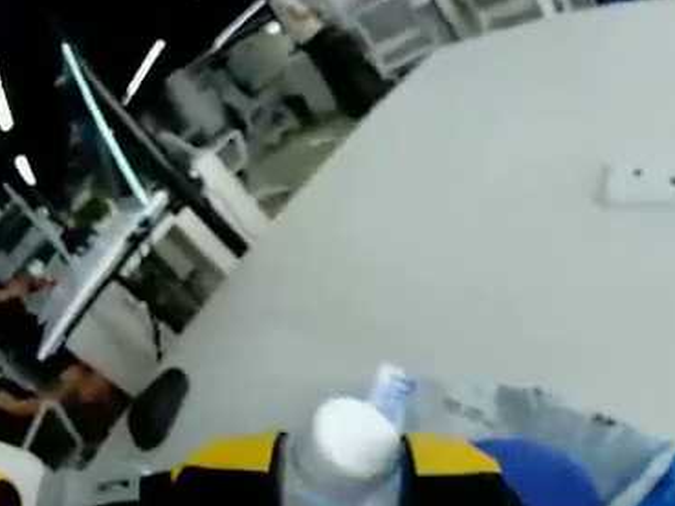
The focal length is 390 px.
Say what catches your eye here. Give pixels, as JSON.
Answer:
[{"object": "white cap", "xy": [354, 439]}]

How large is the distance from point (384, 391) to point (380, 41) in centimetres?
283.2

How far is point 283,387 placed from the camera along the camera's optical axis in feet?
0.990

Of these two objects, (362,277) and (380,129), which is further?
(380,129)

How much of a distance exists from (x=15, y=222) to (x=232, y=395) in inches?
180.12

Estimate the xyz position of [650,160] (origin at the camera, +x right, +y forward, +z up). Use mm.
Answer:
(249, 230, 76)

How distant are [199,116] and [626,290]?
5.081m

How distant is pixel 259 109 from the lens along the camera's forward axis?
4.298 m

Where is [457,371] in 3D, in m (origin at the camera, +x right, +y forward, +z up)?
(0.073, 0.222, -0.072)

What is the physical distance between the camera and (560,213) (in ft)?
0.849

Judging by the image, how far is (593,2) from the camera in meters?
1.597

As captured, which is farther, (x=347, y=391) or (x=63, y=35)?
(x=63, y=35)

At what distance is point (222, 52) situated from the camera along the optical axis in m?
4.206

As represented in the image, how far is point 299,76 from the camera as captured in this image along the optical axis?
13.416 ft

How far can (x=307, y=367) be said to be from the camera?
30.3cm

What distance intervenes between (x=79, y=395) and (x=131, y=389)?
30.0cm

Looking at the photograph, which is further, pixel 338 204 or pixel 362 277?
pixel 338 204

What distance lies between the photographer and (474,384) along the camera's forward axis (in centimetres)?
19.3
